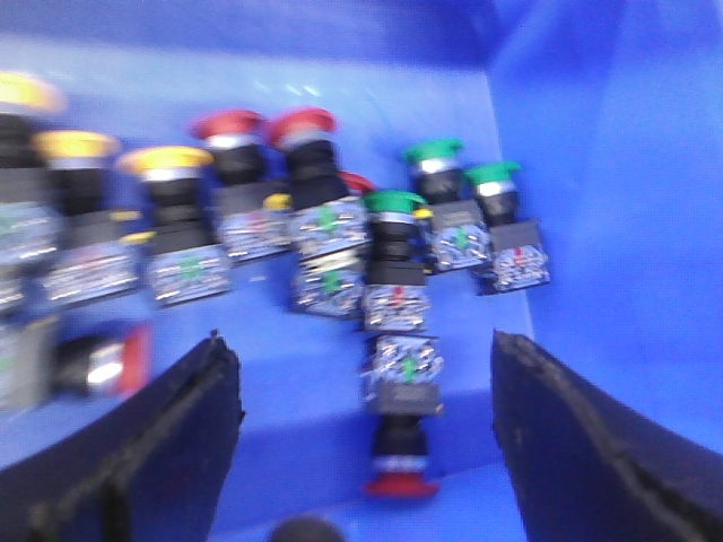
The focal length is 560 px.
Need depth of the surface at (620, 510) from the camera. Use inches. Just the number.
3
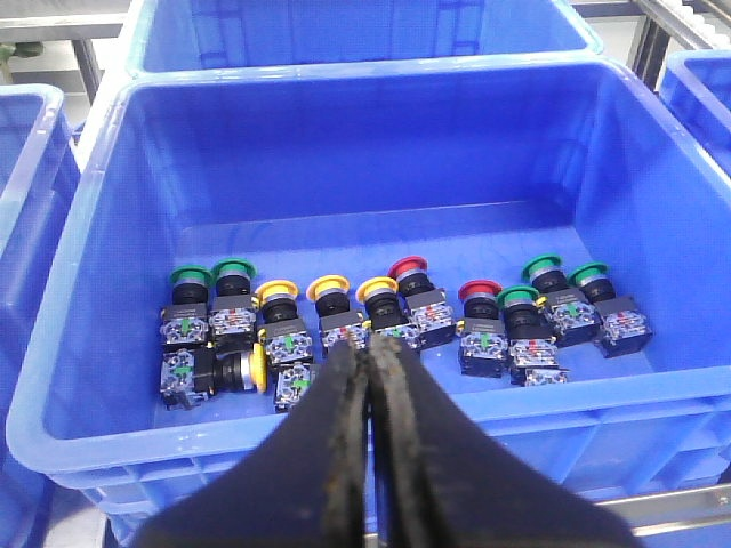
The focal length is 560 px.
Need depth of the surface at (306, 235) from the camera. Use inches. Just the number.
22
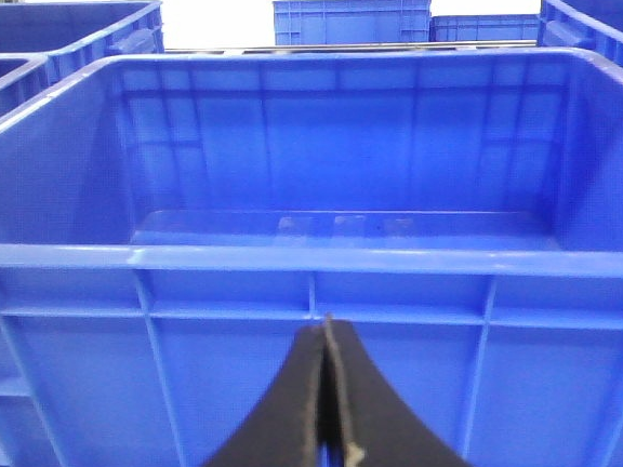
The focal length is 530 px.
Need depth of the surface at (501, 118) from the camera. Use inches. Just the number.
18
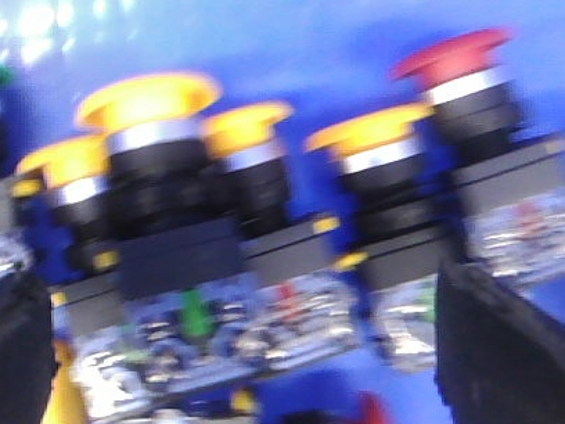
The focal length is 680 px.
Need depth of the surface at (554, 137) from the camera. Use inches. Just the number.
8
